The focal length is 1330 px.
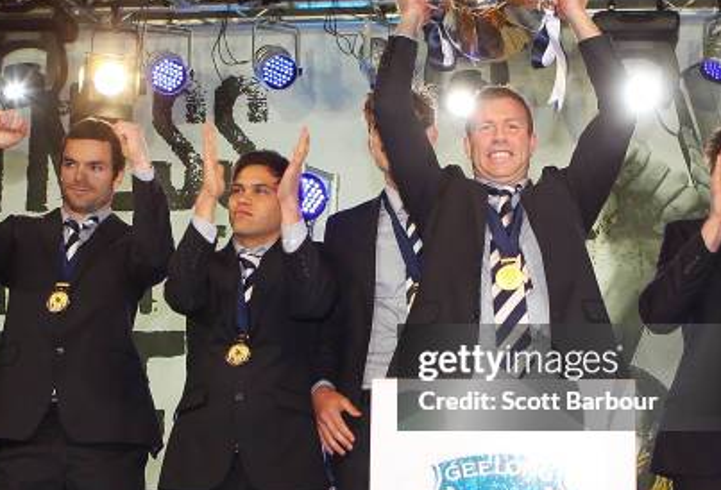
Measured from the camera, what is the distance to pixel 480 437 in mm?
2354

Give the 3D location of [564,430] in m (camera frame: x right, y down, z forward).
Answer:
(0.36, 0.33, 2.38)

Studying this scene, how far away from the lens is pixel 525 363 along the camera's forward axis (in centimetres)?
257

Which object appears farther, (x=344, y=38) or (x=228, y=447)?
(x=344, y=38)

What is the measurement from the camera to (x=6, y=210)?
7741 mm

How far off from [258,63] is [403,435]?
524cm

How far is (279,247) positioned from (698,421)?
4.54 feet

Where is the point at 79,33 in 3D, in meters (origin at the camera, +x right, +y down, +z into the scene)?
(-1.65, -1.24, 7.74)

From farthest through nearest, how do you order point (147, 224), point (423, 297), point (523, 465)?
1. point (147, 224)
2. point (423, 297)
3. point (523, 465)

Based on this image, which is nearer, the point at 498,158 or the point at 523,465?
the point at 523,465

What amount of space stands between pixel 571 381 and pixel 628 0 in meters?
5.34

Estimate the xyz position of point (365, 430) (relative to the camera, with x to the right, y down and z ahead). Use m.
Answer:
(0.02, 0.55, 3.96)

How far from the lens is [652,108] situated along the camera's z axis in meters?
7.43

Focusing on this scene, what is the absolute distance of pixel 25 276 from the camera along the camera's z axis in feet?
14.1

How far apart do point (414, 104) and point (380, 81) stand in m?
0.26

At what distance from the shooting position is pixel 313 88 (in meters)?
7.70

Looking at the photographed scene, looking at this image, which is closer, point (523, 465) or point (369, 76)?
point (523, 465)

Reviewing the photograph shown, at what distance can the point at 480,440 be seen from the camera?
2350mm

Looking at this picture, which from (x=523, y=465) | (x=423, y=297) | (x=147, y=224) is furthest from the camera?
(x=147, y=224)

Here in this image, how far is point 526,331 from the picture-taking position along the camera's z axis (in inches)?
127

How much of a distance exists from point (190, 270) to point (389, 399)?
5.76 feet

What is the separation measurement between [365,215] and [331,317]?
36cm

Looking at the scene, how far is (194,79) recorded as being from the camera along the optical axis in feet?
25.6
